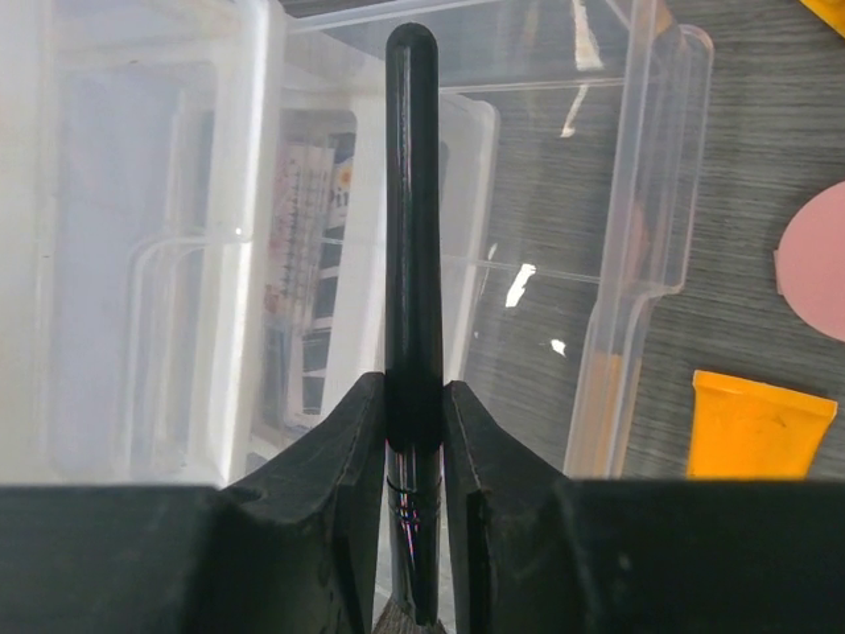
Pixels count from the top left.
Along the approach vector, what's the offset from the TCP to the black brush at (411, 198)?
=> 1.7 cm.
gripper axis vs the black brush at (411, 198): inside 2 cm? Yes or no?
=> No.
